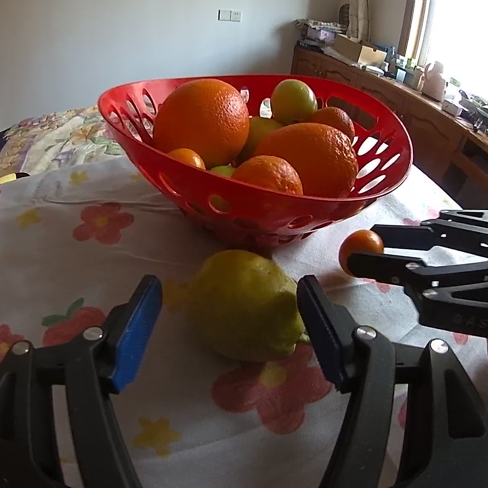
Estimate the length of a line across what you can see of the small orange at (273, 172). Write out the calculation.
Real size ≈ 3.6 cm
Opposite edges: (241, 164), (300, 180)
Apparent size = √((300 − 241)² + (180 − 164)²) = 61 px
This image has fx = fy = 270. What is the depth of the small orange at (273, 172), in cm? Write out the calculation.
Distance from the camera = focal length × real size / apparent size = 270 × 3.6 / 61 = 15.9 cm
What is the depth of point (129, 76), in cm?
164.4
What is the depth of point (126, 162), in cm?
28.1
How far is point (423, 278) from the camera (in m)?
0.111
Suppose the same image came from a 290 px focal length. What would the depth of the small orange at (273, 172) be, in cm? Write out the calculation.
Distance from the camera = focal length × real size / apparent size = 290 × 3.6 / 61 = 17.1 cm
